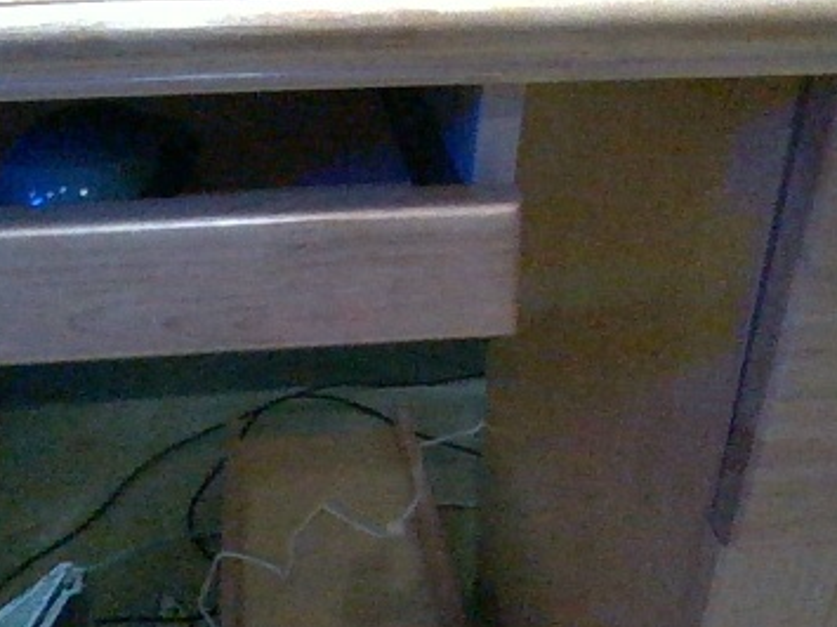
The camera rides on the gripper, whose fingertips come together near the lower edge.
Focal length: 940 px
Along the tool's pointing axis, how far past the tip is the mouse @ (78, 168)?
22.2 cm.

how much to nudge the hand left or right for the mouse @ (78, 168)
10.9 cm left.

